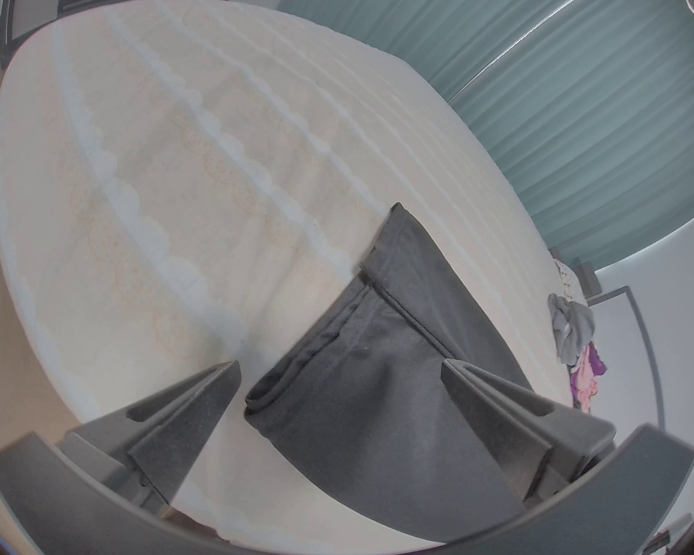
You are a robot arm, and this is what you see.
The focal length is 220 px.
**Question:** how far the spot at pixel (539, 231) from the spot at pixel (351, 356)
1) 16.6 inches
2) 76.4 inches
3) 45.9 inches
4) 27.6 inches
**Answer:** 2

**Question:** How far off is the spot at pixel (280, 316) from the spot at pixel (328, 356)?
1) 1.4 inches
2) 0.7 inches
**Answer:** 1

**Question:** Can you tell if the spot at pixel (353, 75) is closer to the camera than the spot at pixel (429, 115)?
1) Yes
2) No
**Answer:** 1

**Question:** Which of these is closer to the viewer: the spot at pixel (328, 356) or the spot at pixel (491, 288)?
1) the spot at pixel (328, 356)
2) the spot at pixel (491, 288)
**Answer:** 1

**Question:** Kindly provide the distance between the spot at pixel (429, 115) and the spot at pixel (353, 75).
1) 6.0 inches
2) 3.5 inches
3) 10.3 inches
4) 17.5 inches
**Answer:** 3

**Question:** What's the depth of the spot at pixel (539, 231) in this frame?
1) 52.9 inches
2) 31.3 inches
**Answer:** 1

